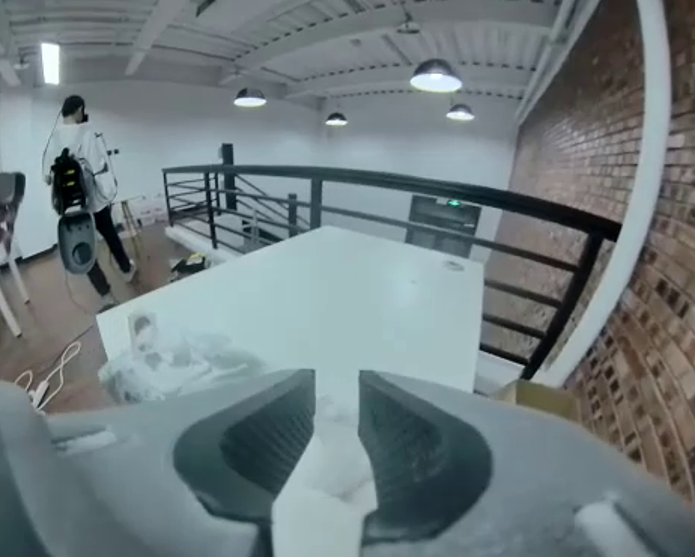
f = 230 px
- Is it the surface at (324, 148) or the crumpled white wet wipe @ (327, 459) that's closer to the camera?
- the crumpled white wet wipe @ (327, 459)
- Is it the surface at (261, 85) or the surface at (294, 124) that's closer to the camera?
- the surface at (261, 85)
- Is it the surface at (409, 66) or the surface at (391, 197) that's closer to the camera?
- the surface at (409, 66)
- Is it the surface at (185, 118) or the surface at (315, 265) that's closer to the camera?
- the surface at (315, 265)
